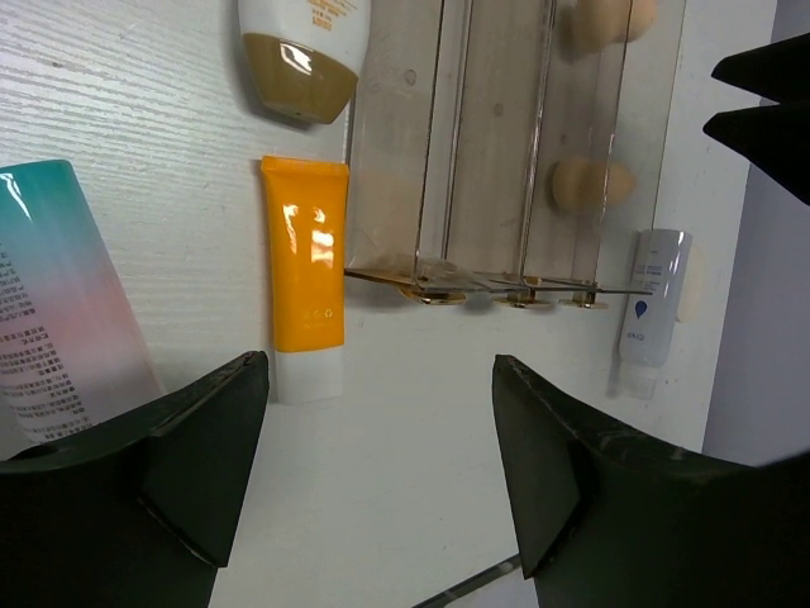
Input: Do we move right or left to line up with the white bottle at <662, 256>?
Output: right
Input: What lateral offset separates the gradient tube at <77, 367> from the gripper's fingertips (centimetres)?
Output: 9.3 centimetres to the left
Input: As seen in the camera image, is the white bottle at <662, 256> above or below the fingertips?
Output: above
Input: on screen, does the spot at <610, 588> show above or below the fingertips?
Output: below
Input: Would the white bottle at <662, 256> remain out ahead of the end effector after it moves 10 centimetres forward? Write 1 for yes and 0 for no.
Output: 1
